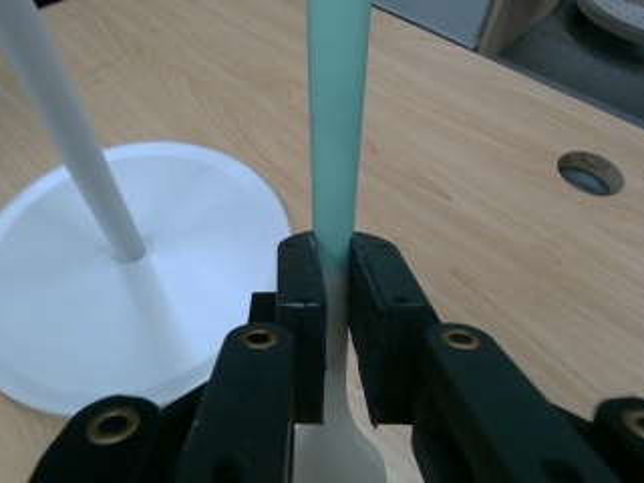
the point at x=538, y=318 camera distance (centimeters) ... 27.8
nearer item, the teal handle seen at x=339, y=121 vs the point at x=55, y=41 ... teal handle seen at x=339, y=121
